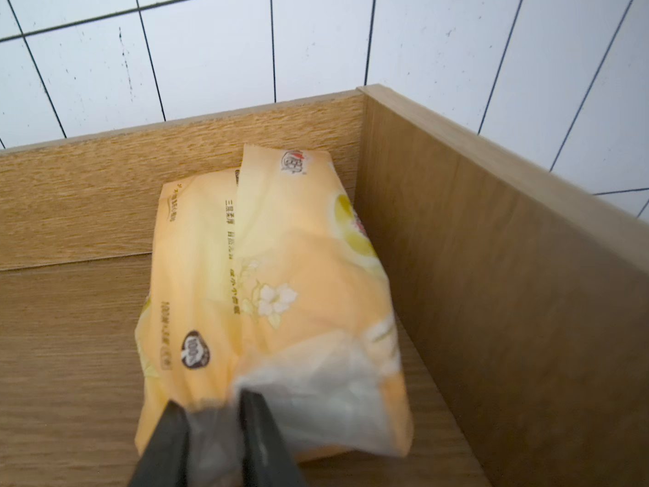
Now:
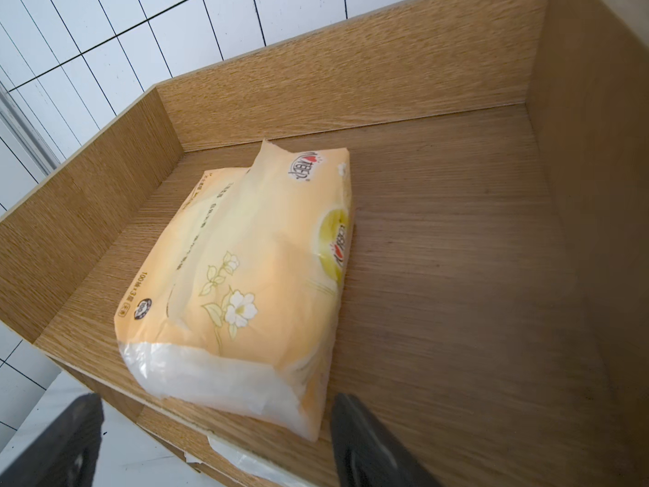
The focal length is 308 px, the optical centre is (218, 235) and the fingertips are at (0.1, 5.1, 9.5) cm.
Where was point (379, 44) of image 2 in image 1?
[204, 157]
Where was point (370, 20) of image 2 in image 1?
[190, 128]
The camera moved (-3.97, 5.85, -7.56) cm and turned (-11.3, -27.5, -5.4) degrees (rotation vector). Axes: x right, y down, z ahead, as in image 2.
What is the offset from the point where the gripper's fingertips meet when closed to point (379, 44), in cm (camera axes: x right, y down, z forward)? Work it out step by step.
Match in image 1: (204, 157)
Lens distortion: small, but non-square pixels can throw off triangulation
Estimated depth ≈ 22.4 cm
Right of the camera ≈ 11.7 cm
Down from the camera ≈ -13.0 cm
From the fingertips = (right, down, depth) − fingertips = (11.7, -13.0, 22.4) − (0.1, 5.1, 9.5) = (11.6, -18.1, 12.9) cm
Would the fingertips close on that exact spot? no
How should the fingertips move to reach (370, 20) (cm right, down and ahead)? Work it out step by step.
Match in image 1: (190, 128)
Lens distortion: small, but non-square pixels can throw off triangulation
Estimated depth ≈ 21.9 cm
Right of the camera ≈ 10.8 cm
Down from the camera ≈ -14.3 cm
From the fingertips = (right, down, depth) − fingertips = (10.8, -14.3, 21.9) − (0.1, 5.1, 9.5) = (10.7, -19.4, 12.4) cm
Would the fingertips close on that exact spot? no
